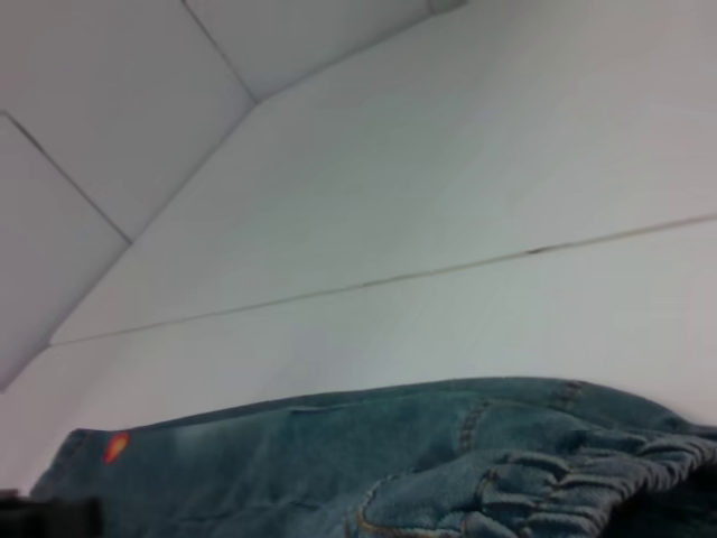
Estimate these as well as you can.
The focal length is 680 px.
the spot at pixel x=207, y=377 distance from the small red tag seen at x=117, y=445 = 0.085 meters
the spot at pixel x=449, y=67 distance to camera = 0.788 meters
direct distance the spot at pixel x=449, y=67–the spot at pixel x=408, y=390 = 0.512 meters
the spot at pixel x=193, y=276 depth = 0.758 meters
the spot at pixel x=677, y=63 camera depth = 0.505 meters
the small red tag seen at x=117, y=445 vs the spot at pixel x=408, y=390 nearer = the spot at pixel x=408, y=390
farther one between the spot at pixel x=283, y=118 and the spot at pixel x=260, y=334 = the spot at pixel x=283, y=118
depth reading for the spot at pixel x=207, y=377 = 0.564 meters
